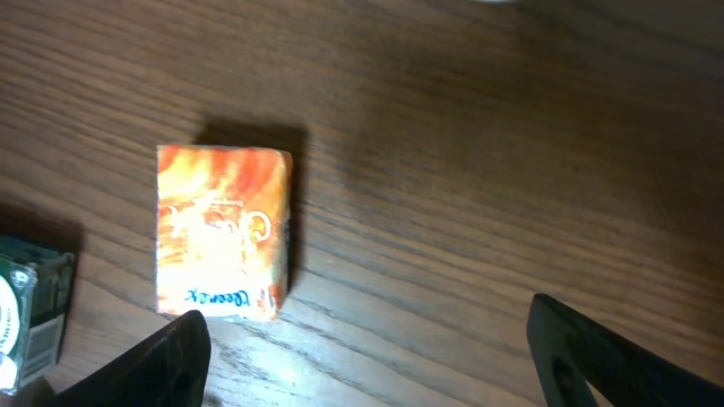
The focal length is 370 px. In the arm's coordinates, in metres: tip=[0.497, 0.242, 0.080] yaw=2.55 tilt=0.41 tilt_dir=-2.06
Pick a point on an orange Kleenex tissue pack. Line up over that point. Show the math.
Orange Kleenex tissue pack: at (222, 182)
Spot straight below the gripper: (366, 271)
Offset right in the image ≈ -0.058 m
Offset up in the image ≈ 0.041 m
Image right, in the arm's axes = (cos(yaw), sin(yaw)) = (cos(2.55), sin(2.55)) = (-0.830, 0.558)
Image up, in the arm's axes = (-sin(yaw), cos(yaw)) = (-0.558, -0.830)
Move = offset right × image right + offset up × image up = -0.058 × (-0.830, 0.558) + 0.041 × (-0.558, -0.830) = (0.025, -0.066) m
Target = tip + move = (0.497, 0.242) + (0.025, -0.066) = (0.522, 0.176) m
Length of the move = √(0.025² + (-0.066)²) = 0.071 m
Already lined up (within 0.02 m)? 0.071 ≥ 0.02, so no
